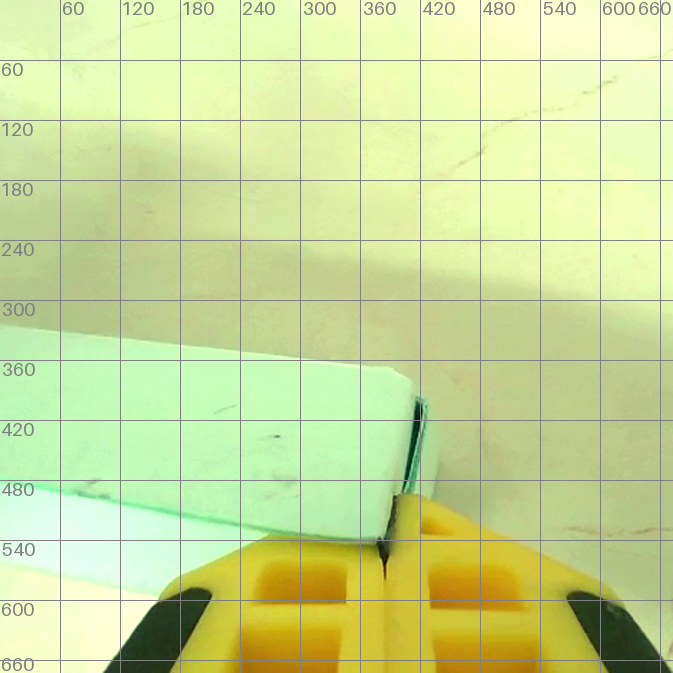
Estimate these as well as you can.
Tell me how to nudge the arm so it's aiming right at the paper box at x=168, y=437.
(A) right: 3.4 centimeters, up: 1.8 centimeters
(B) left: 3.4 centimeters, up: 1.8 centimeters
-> (B)
